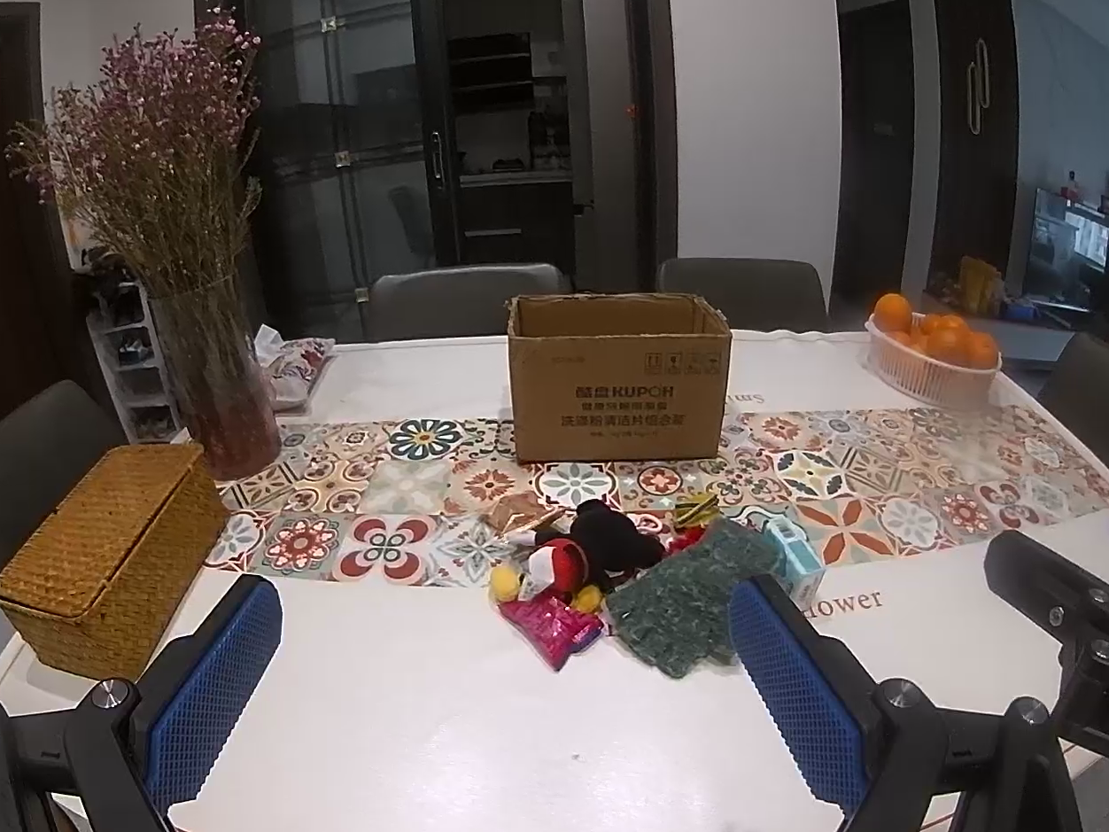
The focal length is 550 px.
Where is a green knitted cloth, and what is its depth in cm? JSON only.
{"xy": [676, 607], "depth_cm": 37.6}
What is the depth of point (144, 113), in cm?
40.0
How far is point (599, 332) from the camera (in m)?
0.685
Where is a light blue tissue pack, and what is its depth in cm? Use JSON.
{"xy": [795, 563], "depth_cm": 38.3}
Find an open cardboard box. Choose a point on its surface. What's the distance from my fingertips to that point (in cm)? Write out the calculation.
Where the fingertips would meet: pixel (503, 566), depth ≈ 13.1 cm
Open cardboard box: pixel (618, 377), depth ≈ 55.6 cm
Forward = object depth − fingertip depth = 55.6 − 13.1 = 42.5 cm
Right of the fingertips ≈ 11.8 cm
Down from the fingertips ≈ -8.4 cm
Total distance = √(forward² + right² + down²) = √(42.5² + 11.8² + (-8.4)²) = 44.9 cm
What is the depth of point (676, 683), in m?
0.362
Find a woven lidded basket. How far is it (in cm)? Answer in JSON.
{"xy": [109, 563], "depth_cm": 36.9}
